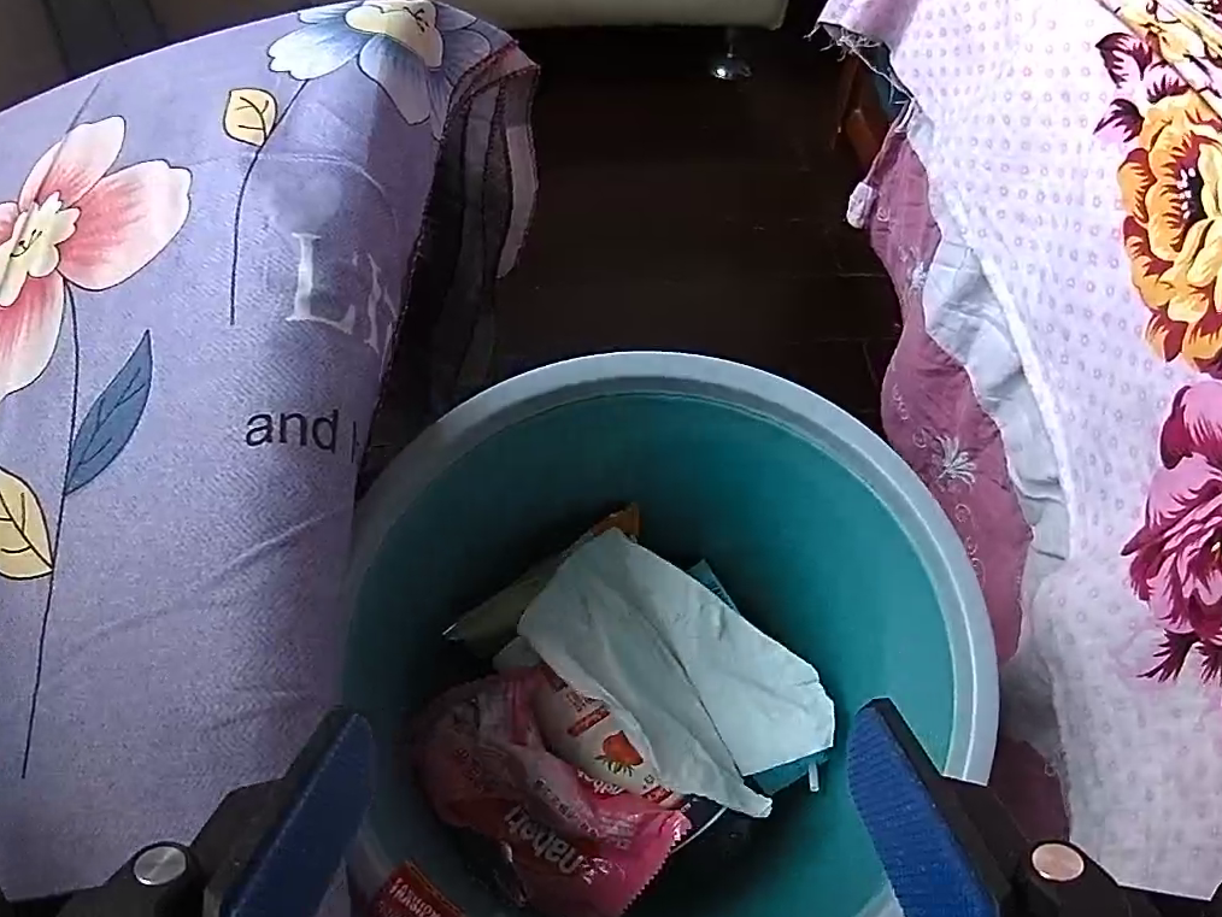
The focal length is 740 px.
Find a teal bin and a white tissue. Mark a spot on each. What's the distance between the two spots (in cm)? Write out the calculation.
Teal bin: pixel (820, 533), depth ~ 30.3 cm
White tissue: pixel (720, 706), depth ~ 31.4 cm
Difference in the image plane ~ 8.6 cm
Depth difference = 31.4 - 30.3 = 1.1 cm
Total distance = sqrt(difference in the image plane**2 + depth difference**2) = sqrt(8.6**2 + 1.1**2) = 8.7 cm
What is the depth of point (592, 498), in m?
0.343
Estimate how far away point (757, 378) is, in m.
0.266
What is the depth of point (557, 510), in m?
0.340
